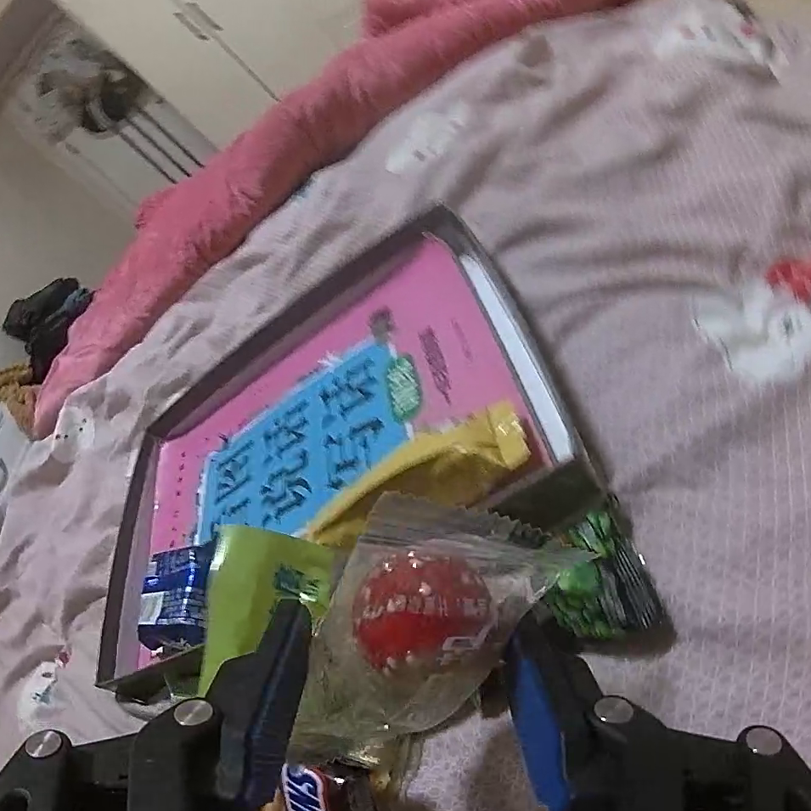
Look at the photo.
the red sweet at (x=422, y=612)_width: 27 mm
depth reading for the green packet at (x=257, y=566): 169 mm
